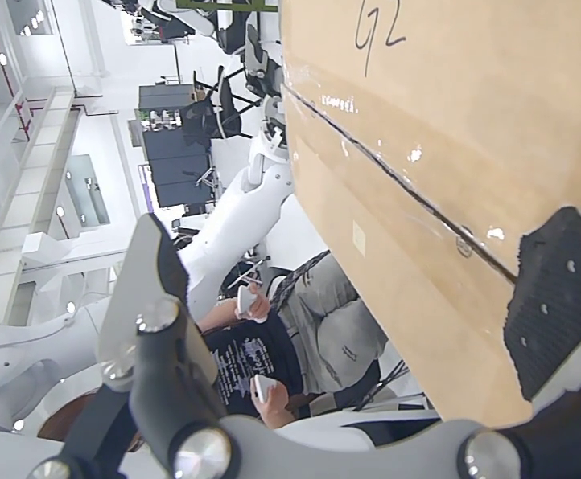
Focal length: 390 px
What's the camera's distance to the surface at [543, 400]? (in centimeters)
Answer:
7.2cm
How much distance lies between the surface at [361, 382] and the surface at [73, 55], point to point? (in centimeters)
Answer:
635.9cm
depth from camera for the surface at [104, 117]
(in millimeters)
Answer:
5920mm
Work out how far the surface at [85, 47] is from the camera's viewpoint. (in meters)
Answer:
5.624m
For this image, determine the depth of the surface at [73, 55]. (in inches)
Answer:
224.0in
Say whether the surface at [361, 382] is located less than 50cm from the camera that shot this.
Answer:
no
